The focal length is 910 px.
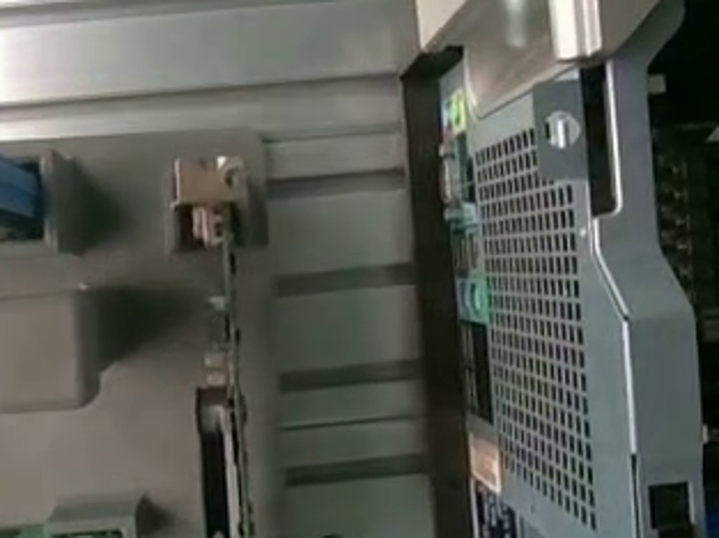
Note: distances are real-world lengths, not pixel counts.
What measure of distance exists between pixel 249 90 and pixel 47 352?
0.18 m

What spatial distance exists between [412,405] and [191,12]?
18.6 centimetres

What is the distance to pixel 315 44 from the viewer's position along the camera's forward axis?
1.230 ft

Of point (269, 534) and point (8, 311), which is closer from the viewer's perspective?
point (8, 311)

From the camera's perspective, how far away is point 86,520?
1.100 feet

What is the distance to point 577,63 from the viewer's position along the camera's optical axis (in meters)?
0.23

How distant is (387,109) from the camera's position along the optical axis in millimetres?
379

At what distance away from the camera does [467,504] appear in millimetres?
368

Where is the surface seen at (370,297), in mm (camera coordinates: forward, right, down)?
(378, 4, 12)

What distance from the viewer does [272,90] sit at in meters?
0.37

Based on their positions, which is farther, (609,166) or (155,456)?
(155,456)

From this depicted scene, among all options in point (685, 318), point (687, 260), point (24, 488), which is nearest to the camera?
point (685, 318)

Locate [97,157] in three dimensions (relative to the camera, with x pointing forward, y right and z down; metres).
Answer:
(0.358, -0.106, -0.045)

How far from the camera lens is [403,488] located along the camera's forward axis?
0.38 meters

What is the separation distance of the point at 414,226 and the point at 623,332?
15.4cm

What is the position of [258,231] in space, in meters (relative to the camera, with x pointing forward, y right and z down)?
(0.363, -0.041, -0.015)

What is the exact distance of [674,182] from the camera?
374mm

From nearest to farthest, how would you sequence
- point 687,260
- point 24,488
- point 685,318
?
point 685,318, point 24,488, point 687,260

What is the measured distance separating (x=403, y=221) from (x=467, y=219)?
0.04 metres

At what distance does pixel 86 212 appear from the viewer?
35.6 cm

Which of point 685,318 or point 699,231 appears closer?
point 685,318

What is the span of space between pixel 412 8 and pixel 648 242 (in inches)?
5.91

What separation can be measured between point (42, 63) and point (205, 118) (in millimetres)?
70
